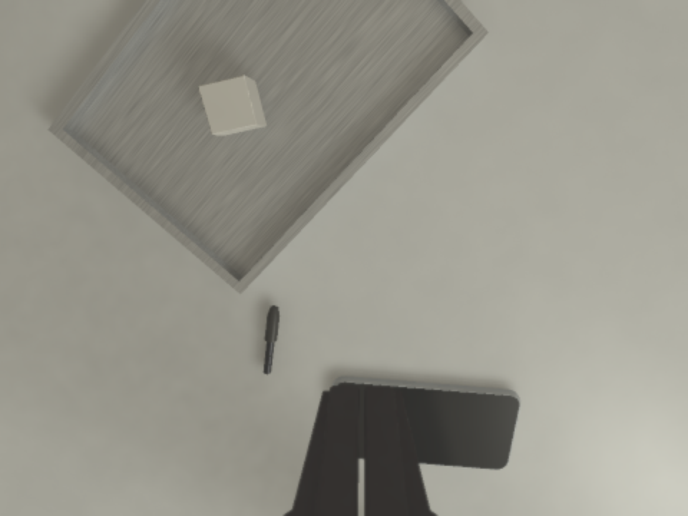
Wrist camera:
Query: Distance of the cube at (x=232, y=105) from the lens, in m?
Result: Estimated at 0.281 meters.
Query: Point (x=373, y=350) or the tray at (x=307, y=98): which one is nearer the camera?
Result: Pretty sure it's the tray at (x=307, y=98).
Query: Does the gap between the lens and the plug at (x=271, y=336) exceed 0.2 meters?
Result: Yes
